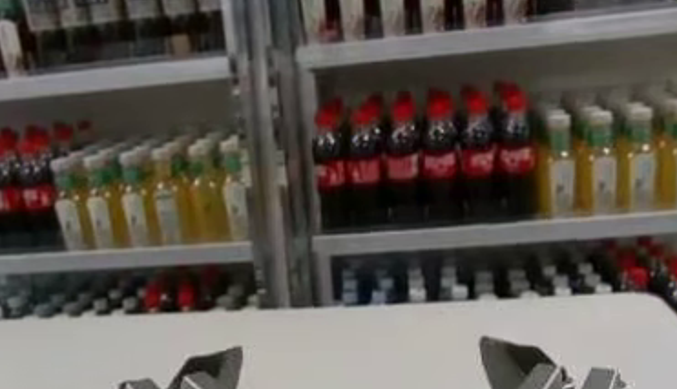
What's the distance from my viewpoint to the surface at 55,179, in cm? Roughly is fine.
125 centimetres

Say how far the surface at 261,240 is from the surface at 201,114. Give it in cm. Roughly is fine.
51 centimetres

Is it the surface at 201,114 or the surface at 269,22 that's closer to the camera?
the surface at 269,22

